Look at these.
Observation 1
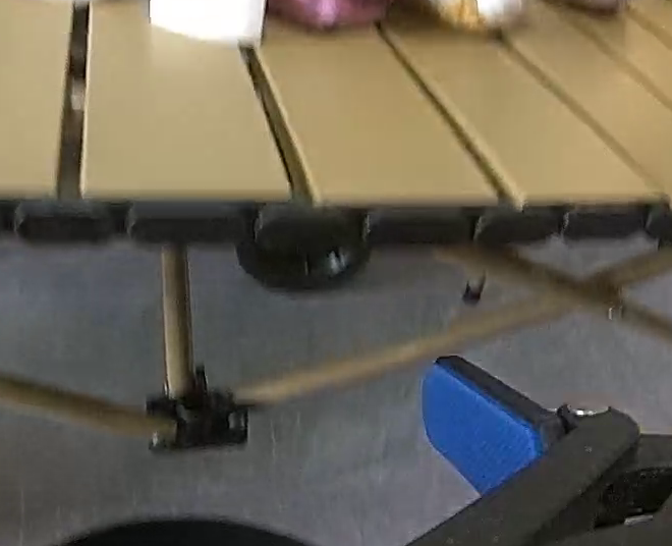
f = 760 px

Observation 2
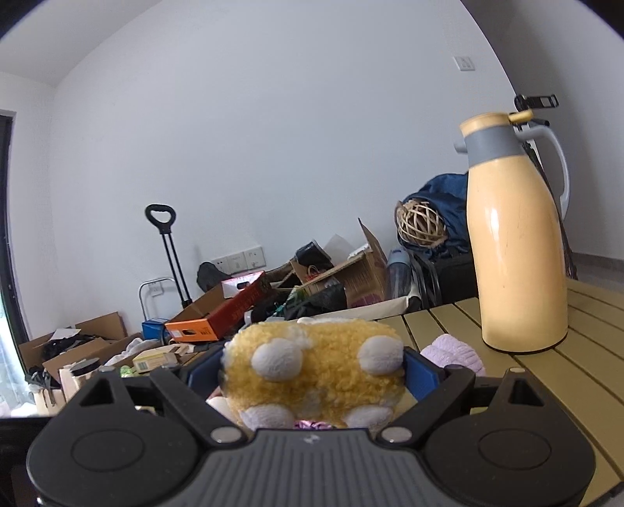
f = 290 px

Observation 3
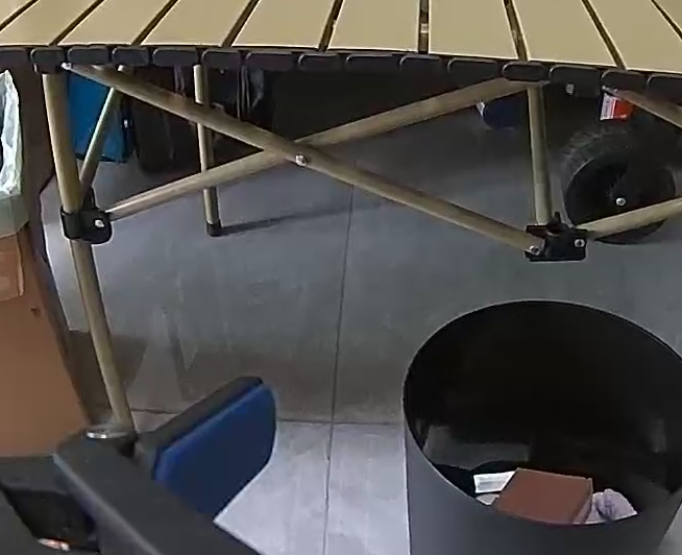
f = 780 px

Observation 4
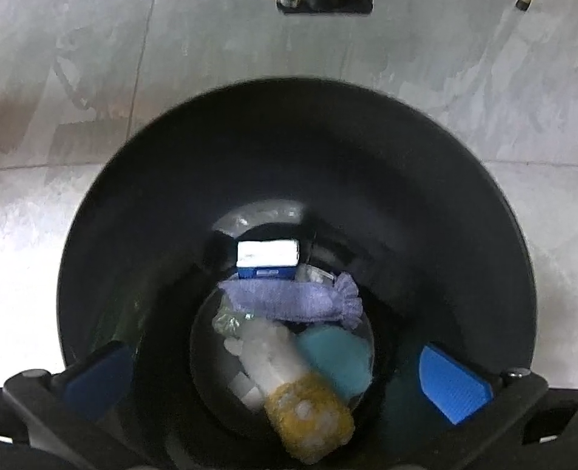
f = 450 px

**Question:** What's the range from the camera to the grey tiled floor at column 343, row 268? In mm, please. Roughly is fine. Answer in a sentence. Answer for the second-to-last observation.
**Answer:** As far as I can tell, the grey tiled floor at column 343, row 268 is 1099 mm from the camera.

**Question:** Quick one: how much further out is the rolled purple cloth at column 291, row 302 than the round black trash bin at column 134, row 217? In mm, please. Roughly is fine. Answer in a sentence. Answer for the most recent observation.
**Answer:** The rolled purple cloth at column 291, row 302 is more remote from the camera than the round black trash bin at column 134, row 217 by 157 mm.

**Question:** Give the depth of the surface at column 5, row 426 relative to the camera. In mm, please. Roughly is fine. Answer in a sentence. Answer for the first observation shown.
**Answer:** The distance from the camera to the surface at column 5, row 426 is 686 mm.

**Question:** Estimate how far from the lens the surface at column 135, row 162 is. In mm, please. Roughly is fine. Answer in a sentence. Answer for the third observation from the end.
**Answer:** Measured from the camera, the surface at column 135, row 162 is 1273 mm away.

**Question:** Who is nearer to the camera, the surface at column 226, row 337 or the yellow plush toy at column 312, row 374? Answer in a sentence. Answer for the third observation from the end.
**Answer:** For the surface at column 226, row 337 versus the yellow plush toy at column 312, row 374, closer to the camera is the yellow plush toy at column 312, row 374.

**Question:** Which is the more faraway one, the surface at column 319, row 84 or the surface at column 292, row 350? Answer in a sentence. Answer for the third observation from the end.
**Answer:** Measured from the camera, the farther of the surface at column 319, row 84 and the surface at column 292, row 350 is the surface at column 319, row 84.

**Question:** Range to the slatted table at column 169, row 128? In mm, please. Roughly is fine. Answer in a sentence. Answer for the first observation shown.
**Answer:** The distance from the camera to the slatted table at column 169, row 128 is 209 mm.

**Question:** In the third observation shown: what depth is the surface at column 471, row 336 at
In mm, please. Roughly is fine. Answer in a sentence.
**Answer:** The surface at column 471, row 336 appears at a camera distance of 610 mm.

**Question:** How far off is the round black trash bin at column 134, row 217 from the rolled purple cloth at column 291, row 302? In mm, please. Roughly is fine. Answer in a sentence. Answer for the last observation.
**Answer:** The rolled purple cloth at column 291, row 302 and the round black trash bin at column 134, row 217 sit about 193 mm from each other.

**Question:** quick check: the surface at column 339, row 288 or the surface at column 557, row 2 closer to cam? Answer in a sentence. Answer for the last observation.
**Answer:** Out of the surface at column 339, row 288 and the surface at column 557, row 2, closest to the camera is the surface at column 339, row 288.

